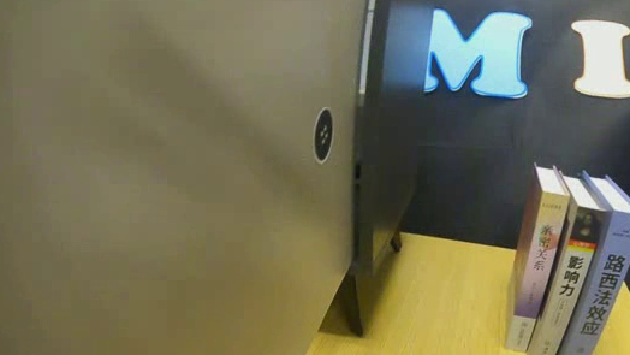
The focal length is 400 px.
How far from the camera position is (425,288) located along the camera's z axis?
35.5 cm

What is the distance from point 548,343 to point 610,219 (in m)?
0.122

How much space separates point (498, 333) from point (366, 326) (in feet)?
0.385

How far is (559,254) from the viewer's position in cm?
20.5

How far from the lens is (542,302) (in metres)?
0.221

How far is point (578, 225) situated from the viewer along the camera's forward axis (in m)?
0.181

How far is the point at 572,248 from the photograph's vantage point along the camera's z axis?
0.187 m

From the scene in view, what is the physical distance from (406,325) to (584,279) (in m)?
0.165

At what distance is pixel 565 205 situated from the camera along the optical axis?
0.198m

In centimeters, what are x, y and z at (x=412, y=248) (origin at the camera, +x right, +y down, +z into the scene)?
(11.4, 9.4, 43.3)

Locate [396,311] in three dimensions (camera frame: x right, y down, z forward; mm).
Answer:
(71, 136, 323)

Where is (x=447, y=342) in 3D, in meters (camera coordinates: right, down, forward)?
(0.105, 0.151, 0.272)

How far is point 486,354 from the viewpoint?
0.820ft

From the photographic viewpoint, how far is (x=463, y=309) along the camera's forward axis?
313mm

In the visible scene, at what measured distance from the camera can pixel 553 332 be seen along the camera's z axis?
20.6 centimetres
